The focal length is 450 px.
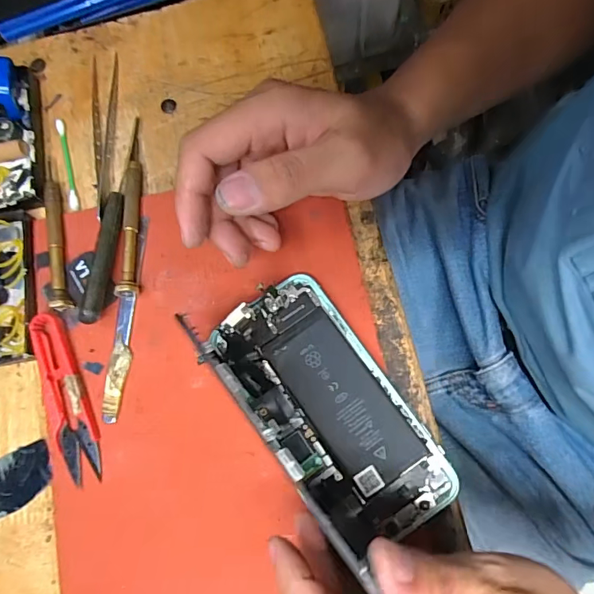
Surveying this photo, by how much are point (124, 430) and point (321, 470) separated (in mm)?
118

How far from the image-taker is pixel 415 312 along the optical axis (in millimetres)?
444

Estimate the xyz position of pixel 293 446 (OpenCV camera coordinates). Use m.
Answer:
(-0.002, 0.083, 0.249)

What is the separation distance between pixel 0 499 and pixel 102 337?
109 mm

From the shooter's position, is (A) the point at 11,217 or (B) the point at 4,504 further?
(A) the point at 11,217

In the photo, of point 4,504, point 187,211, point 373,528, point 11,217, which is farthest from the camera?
point 11,217

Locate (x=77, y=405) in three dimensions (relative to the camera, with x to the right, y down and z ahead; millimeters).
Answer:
(-128, 63, 260)

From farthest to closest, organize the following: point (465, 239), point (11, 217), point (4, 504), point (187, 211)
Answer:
point (465, 239) > point (11, 217) > point (4, 504) > point (187, 211)

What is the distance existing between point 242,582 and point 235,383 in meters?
0.129

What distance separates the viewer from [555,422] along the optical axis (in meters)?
0.374

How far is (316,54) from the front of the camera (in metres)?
0.311

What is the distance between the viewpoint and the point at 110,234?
0.279 m

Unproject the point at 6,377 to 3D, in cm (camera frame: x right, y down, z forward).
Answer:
(-18.1, 5.0, 27.9)

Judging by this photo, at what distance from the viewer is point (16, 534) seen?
0.851 feet

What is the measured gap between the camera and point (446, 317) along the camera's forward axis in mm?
429

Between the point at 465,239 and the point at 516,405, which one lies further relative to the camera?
the point at 465,239

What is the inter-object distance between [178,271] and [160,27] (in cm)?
18.7

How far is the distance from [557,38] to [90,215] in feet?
1.068

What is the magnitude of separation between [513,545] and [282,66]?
1.449 feet

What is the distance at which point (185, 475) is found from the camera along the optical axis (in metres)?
0.258

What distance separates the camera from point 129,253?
0.909ft

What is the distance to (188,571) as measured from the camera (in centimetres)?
24.2
